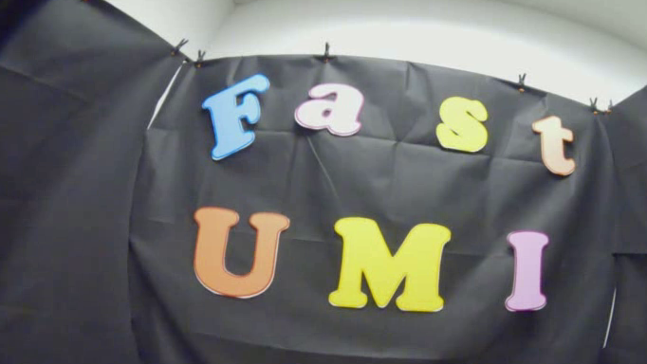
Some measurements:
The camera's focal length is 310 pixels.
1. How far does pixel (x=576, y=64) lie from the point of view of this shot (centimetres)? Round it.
113 centimetres.
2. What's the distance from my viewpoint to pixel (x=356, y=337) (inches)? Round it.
31 inches.
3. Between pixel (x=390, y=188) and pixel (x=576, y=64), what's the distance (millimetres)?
1378 millimetres.
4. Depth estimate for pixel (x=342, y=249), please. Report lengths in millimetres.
936 millimetres.
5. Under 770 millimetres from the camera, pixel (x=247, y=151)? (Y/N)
N.
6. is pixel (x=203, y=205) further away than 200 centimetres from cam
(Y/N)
N.
